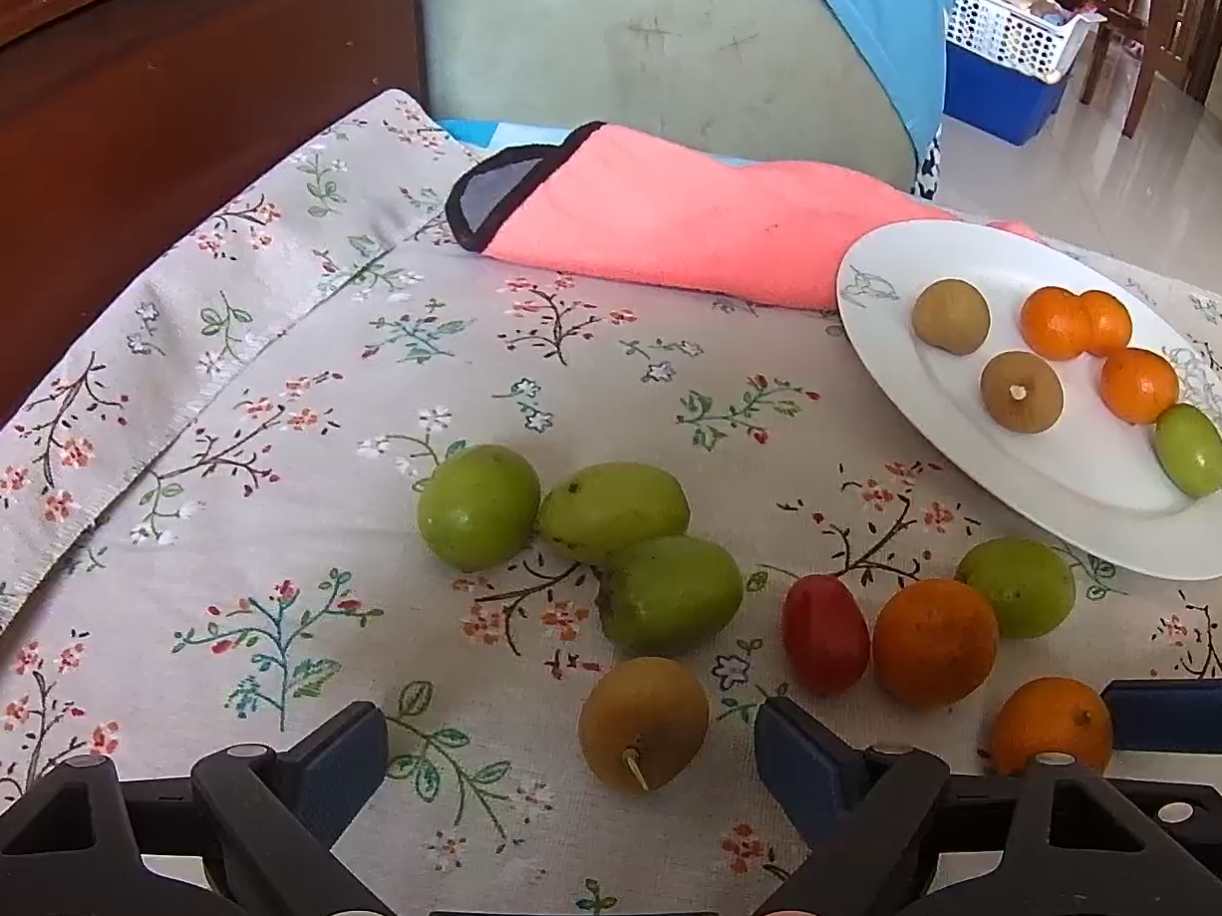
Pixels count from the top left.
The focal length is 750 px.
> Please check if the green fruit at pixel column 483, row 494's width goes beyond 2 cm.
yes
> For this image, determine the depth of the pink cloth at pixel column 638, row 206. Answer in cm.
28.2 cm or so.
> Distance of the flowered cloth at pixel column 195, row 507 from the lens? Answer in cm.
21.3 cm, roughly.
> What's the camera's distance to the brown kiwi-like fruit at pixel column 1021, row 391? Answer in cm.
Approximately 21.1 cm.
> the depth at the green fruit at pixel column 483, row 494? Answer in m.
Roughly 0.185 m.
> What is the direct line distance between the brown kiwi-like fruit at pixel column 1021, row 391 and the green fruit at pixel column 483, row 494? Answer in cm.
The distance is about 17.5 cm.
